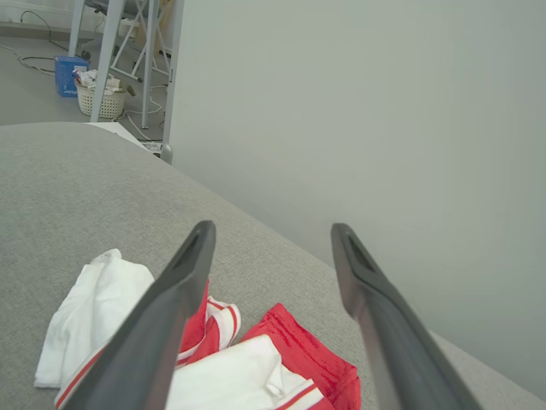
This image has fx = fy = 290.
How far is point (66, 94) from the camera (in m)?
1.594
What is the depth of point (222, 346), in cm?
23.2
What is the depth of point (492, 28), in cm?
37.7
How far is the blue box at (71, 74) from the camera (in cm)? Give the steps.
Actual span ≈ 20.7 cm
Endpoints: (71, 57), (71, 97)
Apparent span = 97 - 57 = 40 px
Depth = focal length * actual span / apparent span = 290 * 20.7 / 40 = 150.1 cm
